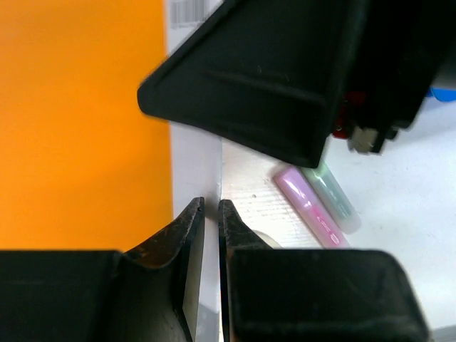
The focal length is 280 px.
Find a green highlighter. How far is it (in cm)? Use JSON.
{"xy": [320, 178], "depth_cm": 28.3}
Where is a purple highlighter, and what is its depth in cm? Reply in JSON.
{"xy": [290, 181], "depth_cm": 27.7}
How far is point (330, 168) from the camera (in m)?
0.298
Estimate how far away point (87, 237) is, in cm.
24.4
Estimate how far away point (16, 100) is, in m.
0.232
